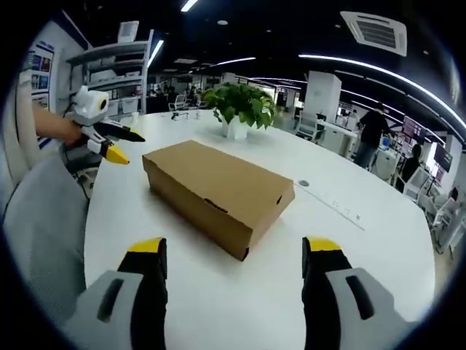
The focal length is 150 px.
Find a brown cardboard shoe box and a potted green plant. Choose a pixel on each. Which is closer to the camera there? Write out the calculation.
Brown cardboard shoe box: pixel (218, 188), depth ≈ 23.5 cm
Potted green plant: pixel (240, 106), depth ≈ 65.2 cm
Compare the depths: 23.5 < 65.2
Answer: brown cardboard shoe box
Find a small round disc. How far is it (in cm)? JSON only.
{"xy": [303, 183], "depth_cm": 45.4}
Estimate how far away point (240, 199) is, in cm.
21.7
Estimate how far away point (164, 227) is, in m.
0.26
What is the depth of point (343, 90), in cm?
431.4
